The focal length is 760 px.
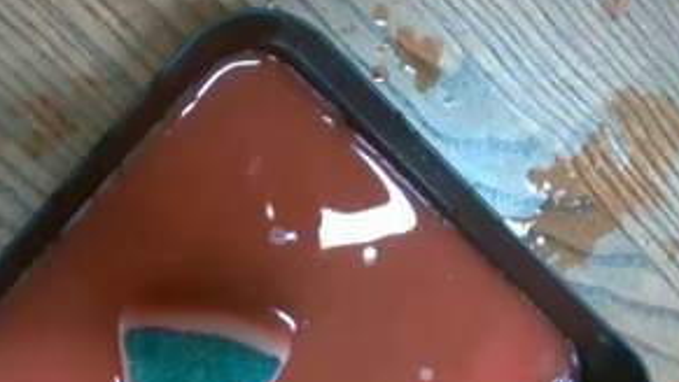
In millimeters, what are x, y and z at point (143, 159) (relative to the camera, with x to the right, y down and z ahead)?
(-61, -9, 239)

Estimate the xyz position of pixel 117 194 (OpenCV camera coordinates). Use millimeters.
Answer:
(-69, 1, 238)

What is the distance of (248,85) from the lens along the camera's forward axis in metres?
0.243

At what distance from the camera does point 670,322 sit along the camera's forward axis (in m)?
0.285

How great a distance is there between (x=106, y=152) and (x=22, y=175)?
27 mm

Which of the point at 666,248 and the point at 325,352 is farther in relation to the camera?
the point at 666,248

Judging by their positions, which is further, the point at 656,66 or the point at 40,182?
the point at 656,66

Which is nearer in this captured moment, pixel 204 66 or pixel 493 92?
pixel 204 66

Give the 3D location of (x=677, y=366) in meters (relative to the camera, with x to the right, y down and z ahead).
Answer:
(0.131, 0.068, 0.288)

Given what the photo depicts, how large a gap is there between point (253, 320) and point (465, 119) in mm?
99

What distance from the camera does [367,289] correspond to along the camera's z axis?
0.844 ft

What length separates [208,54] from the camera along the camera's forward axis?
24.2cm

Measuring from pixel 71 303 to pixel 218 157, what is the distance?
6.6 cm

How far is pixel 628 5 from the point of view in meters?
0.271

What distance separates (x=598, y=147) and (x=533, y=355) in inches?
3.06

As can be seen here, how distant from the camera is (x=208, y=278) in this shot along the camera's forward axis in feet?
0.810

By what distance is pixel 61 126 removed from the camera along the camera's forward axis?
0.239m

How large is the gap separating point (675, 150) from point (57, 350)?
227mm

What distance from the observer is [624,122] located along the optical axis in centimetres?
27.4

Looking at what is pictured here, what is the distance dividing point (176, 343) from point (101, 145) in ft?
0.222

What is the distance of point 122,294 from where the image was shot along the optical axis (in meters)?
0.242
